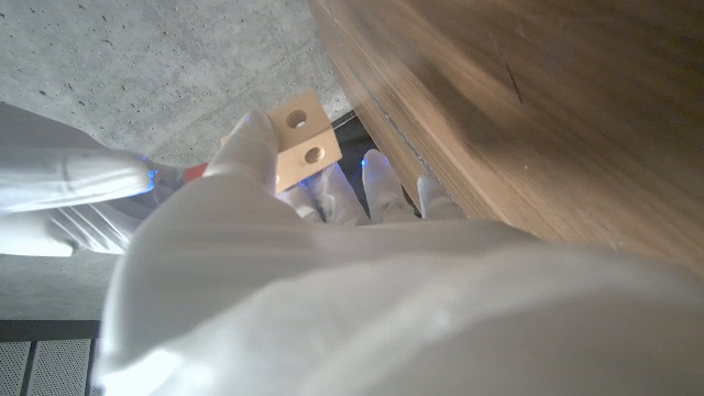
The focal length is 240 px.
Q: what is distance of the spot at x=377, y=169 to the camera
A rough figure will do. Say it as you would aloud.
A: seven inches
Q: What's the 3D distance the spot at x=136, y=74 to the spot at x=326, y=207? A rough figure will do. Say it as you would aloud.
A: twenty-six inches
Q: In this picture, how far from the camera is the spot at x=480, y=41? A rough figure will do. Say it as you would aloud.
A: five inches
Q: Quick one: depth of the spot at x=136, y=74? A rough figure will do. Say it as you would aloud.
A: twenty-two inches
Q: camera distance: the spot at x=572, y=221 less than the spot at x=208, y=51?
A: yes
